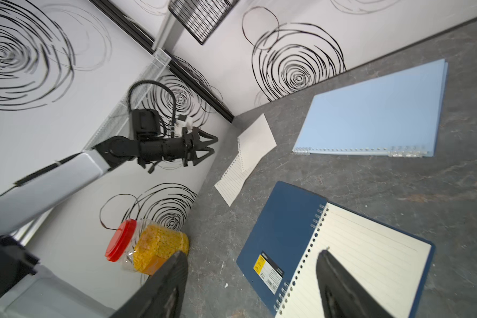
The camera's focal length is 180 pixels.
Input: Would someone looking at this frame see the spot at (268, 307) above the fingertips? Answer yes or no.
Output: No.
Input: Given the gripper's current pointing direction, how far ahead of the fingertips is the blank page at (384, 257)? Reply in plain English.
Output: 10.3 centimeters forward.
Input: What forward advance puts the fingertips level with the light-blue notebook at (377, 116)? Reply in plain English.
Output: Something like 29.2 centimeters.
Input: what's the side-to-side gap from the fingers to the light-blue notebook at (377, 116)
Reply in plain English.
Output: Estimate: 24.7 centimeters right.
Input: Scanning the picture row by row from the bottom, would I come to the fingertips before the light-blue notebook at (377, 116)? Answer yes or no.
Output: Yes.
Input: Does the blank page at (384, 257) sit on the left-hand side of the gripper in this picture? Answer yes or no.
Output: no
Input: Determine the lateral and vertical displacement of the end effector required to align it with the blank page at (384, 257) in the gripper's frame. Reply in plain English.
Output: Shift 18.3 centimeters right and 13.9 centimeters down.
